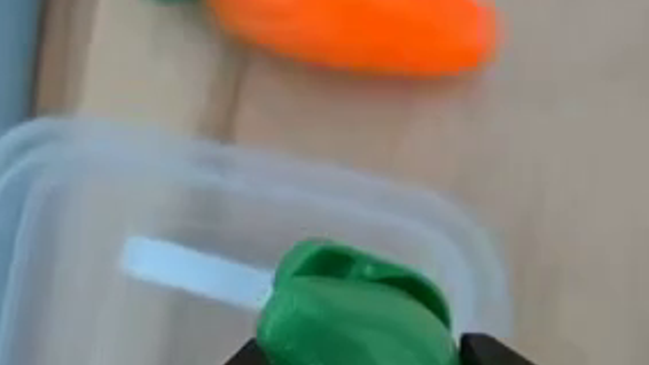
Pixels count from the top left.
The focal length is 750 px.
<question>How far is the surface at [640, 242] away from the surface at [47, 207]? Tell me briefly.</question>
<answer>Best guess: 6.5 in.</answer>
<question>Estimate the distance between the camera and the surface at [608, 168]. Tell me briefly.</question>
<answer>About 7.6 in.</answer>
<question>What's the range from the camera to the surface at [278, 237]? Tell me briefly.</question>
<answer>Somewhere near 8.1 in.</answer>
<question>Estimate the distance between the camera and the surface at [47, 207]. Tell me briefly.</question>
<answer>8.5 in from the camera.</answer>
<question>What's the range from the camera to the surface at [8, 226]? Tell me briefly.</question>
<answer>Approximately 7.7 in.</answer>
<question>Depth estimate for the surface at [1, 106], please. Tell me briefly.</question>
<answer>About 8.2 in.</answer>
